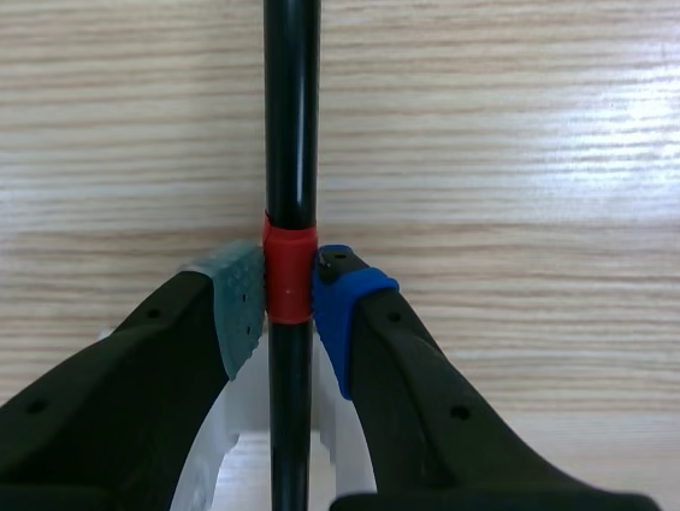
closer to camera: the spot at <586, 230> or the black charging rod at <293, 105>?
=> black charging rod at <293, 105>
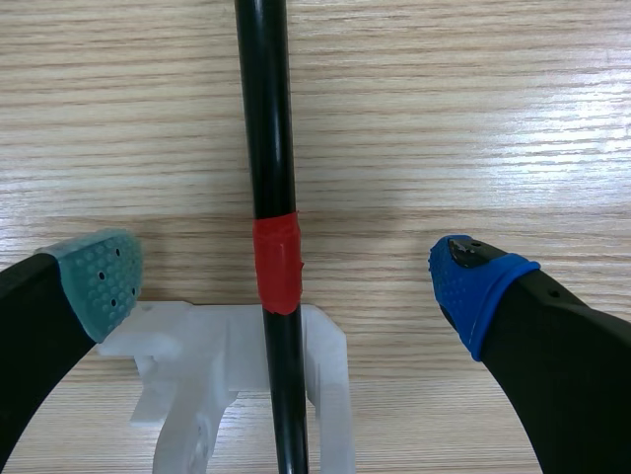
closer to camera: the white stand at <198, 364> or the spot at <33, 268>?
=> spot at <33, 268>
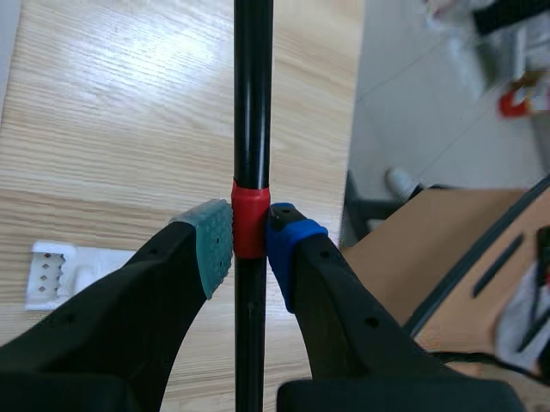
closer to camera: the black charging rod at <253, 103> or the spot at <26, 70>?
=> black charging rod at <253, 103>
